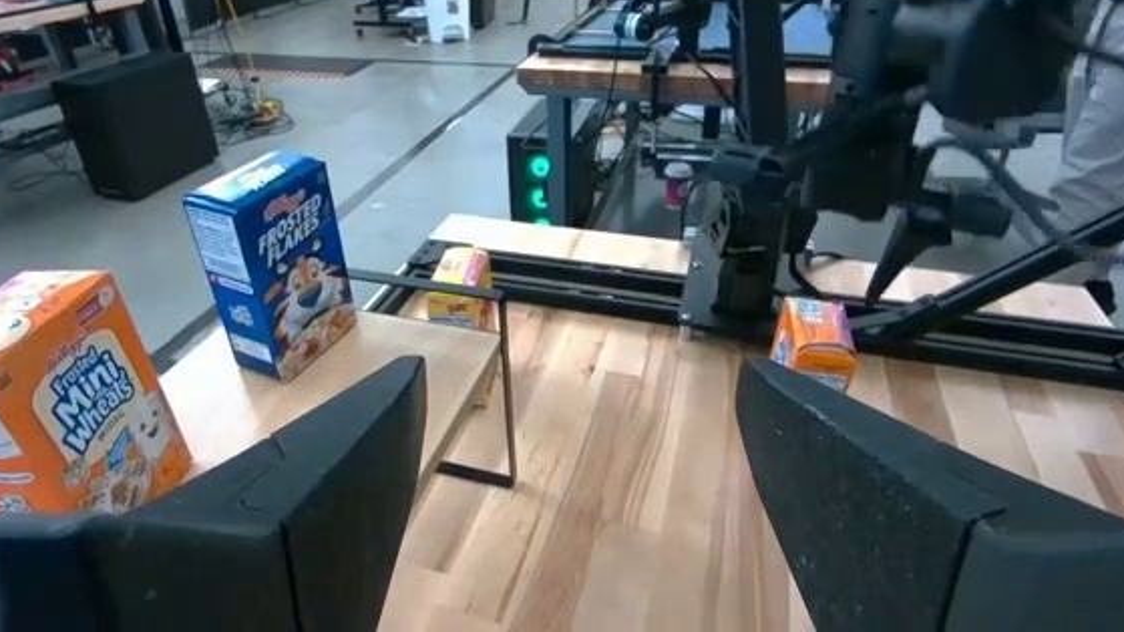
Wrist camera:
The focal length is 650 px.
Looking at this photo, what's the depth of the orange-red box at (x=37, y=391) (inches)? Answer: Close to 9.9 in.
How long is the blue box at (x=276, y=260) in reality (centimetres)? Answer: It's about 12.8 cm long.
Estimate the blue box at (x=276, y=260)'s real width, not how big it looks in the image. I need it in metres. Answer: Around 0.079 m, I'd say.
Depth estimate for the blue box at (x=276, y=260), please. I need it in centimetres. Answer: Approximately 37.3 cm.
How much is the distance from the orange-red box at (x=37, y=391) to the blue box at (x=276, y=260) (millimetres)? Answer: About 140 mm, straight-line.
